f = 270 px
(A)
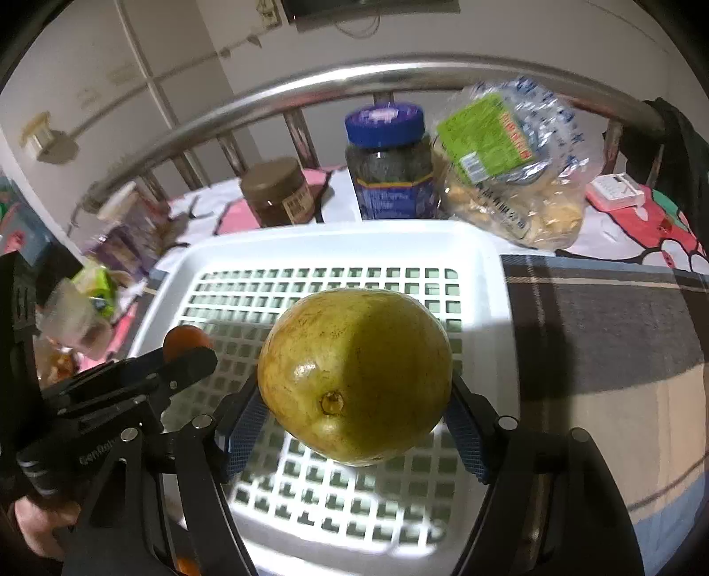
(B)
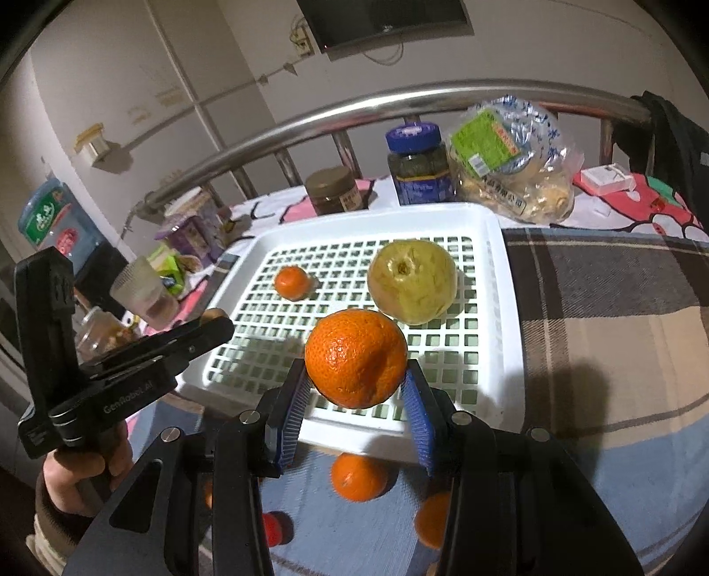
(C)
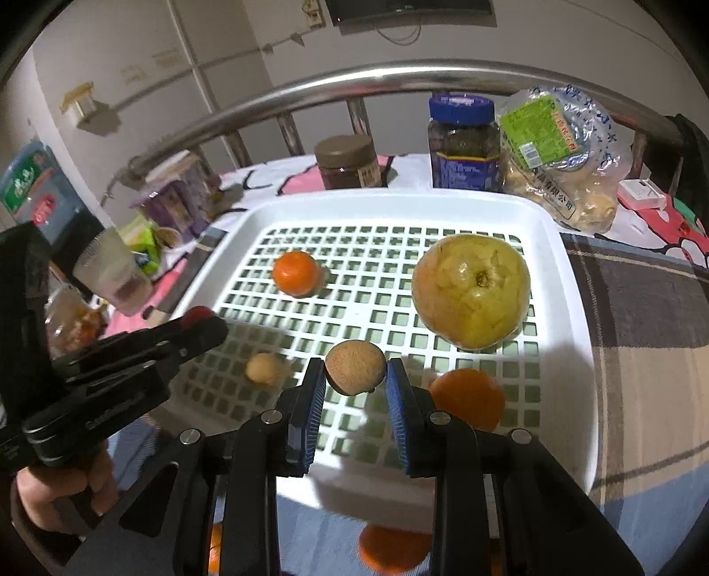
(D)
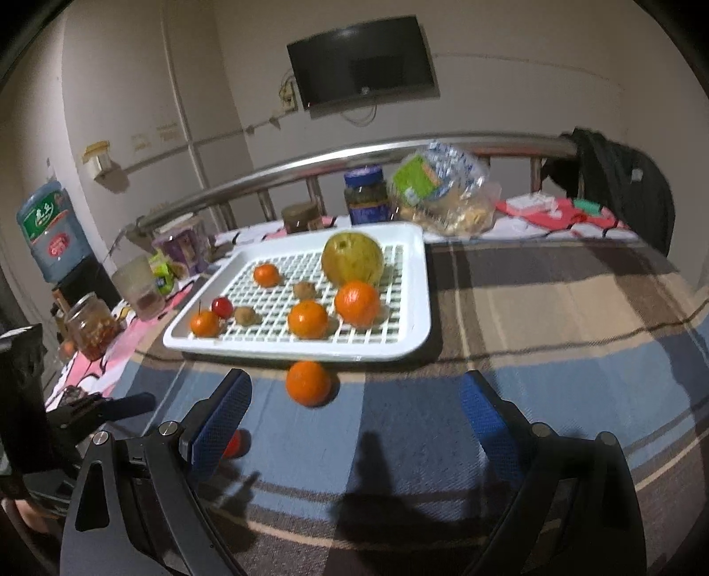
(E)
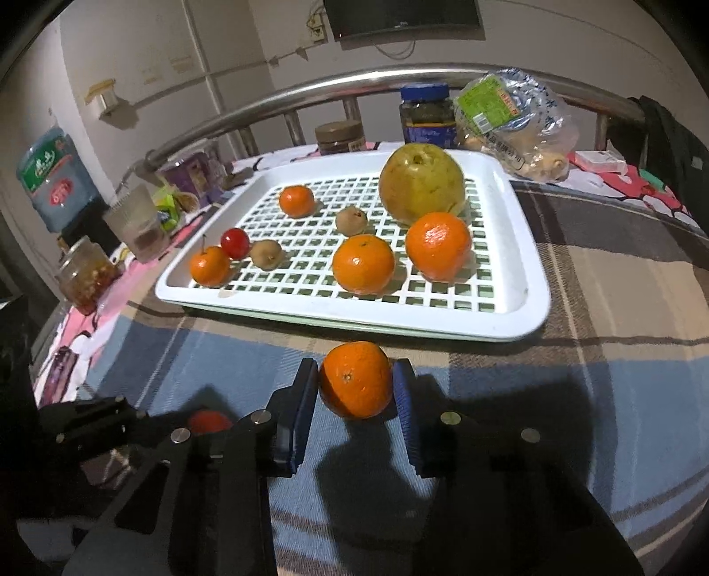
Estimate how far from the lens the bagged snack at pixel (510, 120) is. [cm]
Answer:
24.4
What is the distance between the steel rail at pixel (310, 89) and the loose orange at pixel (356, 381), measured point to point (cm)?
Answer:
57.3
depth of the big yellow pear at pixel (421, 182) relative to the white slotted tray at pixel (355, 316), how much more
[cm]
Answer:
3.4
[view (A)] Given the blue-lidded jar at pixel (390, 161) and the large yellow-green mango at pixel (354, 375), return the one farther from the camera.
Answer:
blue-lidded jar
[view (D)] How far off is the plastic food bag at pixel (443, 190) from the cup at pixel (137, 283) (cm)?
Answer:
55.2
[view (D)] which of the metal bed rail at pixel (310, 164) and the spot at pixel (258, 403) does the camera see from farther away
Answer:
metal bed rail at pixel (310, 164)
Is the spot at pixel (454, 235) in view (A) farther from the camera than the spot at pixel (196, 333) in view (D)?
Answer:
no
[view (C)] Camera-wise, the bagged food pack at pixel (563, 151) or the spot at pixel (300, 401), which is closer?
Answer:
spot at pixel (300, 401)
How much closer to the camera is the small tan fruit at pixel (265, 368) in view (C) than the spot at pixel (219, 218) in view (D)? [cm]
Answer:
116.4
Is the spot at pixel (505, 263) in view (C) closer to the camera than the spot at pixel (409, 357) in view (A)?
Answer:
no
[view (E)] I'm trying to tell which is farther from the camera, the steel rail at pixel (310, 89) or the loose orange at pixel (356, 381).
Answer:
steel rail
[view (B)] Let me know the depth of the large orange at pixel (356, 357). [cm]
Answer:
9.8
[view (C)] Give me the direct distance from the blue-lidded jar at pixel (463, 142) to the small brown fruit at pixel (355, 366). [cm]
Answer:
20.9
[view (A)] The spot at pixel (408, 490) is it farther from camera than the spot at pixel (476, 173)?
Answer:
no
